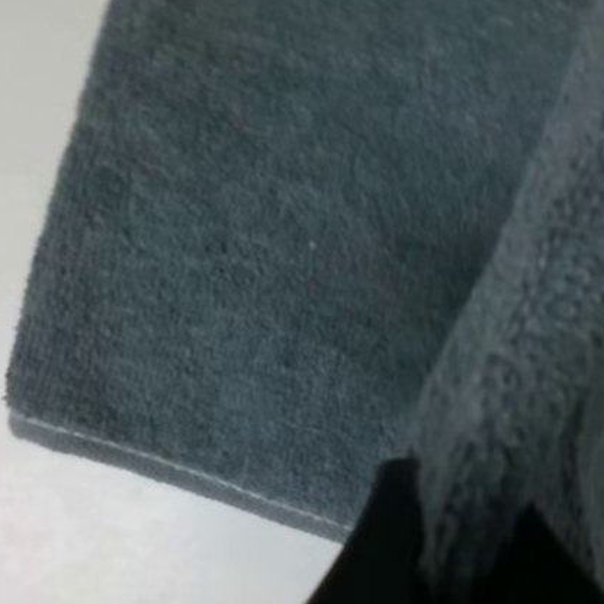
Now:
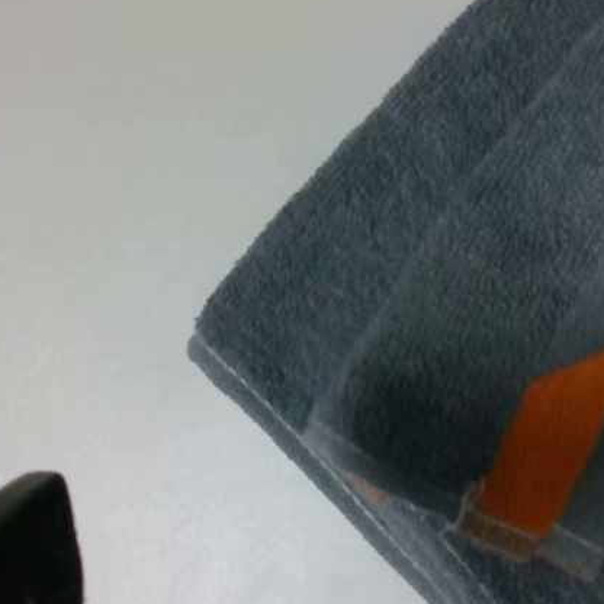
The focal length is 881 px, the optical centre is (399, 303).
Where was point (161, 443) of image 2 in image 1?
out of view
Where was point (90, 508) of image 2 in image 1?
out of view
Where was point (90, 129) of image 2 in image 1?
out of view
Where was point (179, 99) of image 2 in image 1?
out of view
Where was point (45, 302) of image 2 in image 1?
out of view
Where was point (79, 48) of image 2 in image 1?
out of view
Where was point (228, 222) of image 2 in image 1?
out of view
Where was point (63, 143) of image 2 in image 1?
out of view
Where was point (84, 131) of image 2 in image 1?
out of view
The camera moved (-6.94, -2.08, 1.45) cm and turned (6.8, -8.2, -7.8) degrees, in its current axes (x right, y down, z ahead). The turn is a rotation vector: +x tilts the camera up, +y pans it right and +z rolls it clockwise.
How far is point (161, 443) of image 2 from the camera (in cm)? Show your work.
In image 1: out of view, so can't triangulate
Estimated depth: about 24.5 cm
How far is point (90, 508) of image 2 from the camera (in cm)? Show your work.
In image 1: out of view, so can't triangulate
Estimated depth: about 24.7 cm
